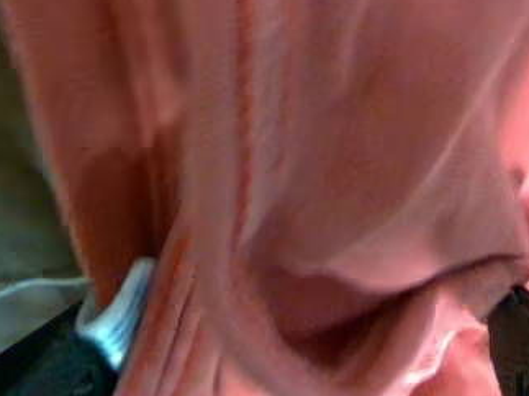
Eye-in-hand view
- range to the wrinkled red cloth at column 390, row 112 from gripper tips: 0.04 m.
